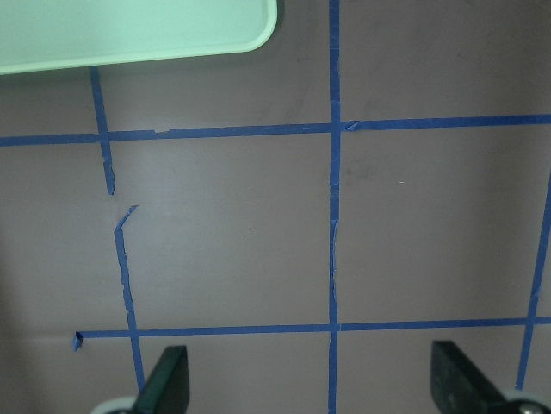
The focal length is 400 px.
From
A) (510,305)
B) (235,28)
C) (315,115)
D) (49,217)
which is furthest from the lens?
(510,305)

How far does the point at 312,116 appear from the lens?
1.367 feet

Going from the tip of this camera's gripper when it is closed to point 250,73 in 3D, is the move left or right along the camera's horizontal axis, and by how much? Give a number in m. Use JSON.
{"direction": "left", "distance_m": 0.039}

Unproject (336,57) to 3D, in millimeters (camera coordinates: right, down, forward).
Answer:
(60, -151, 400)

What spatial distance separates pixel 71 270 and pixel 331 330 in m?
0.32

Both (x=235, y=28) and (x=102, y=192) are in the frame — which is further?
(x=102, y=192)

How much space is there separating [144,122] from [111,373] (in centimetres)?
32.3

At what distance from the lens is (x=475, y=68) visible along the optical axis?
15.86 inches

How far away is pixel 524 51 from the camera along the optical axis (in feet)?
1.30

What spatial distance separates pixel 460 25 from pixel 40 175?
0.46 m

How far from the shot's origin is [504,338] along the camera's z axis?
496 millimetres

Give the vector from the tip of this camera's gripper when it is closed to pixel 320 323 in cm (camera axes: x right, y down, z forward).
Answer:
(4.2, 8.2, 32.9)

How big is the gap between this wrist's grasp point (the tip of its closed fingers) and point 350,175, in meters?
0.30

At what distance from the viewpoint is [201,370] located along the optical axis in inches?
20.06

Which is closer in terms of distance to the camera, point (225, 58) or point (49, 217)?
point (225, 58)

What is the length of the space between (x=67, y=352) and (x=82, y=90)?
0.32m

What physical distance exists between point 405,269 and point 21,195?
444 millimetres

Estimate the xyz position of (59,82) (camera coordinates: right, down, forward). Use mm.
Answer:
(-221, -128, 406)

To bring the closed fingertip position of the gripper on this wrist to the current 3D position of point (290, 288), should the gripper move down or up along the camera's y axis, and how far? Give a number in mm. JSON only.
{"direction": "down", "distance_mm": 37}

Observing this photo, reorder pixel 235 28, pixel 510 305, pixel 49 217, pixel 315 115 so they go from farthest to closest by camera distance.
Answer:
pixel 510 305 → pixel 49 217 → pixel 315 115 → pixel 235 28

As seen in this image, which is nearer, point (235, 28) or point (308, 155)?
point (235, 28)

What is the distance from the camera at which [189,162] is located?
0.43 meters

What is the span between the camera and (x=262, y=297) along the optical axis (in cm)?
47.9

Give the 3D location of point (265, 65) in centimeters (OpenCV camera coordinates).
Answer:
(-1.1, -14.3, 40.2)

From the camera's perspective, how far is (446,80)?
40.6 centimetres

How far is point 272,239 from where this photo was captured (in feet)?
1.50

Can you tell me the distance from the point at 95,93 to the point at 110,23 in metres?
0.07
